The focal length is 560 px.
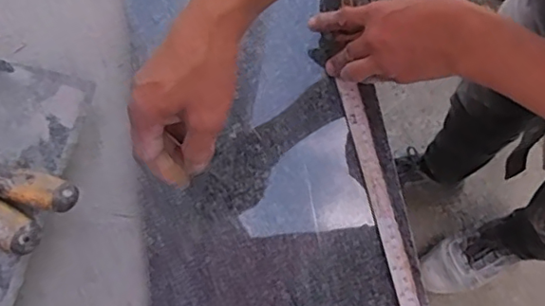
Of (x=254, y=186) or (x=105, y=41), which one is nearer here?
(x=254, y=186)

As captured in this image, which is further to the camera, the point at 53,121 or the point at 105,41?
the point at 105,41

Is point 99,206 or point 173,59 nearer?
point 173,59

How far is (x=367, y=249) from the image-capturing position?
1.817ft

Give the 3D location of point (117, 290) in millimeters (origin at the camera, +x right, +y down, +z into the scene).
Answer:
(-154, 136, 591)

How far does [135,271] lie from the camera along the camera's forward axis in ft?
1.97

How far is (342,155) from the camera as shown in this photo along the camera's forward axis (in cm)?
58.2

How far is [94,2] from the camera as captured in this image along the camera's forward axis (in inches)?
27.44

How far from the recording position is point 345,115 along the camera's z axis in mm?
595

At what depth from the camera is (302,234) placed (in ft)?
1.85

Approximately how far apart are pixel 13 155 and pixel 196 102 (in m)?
0.24

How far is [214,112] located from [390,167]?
232mm

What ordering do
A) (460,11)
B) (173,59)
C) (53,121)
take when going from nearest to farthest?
(173,59), (460,11), (53,121)

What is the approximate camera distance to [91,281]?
58.9 cm

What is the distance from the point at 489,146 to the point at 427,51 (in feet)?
1.88

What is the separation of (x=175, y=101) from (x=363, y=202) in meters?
0.24

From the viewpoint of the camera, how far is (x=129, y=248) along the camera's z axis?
60.5 cm

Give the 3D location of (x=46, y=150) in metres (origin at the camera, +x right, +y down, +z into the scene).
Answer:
(-0.214, -0.004, 0.552)

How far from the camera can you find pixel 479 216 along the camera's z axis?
1.33 metres

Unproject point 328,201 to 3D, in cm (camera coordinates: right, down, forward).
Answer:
(5.8, 4.8, 57.0)

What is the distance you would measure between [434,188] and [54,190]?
102.5cm

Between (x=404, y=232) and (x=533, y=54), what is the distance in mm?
222

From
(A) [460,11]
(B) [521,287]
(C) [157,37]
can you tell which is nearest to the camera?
(A) [460,11]
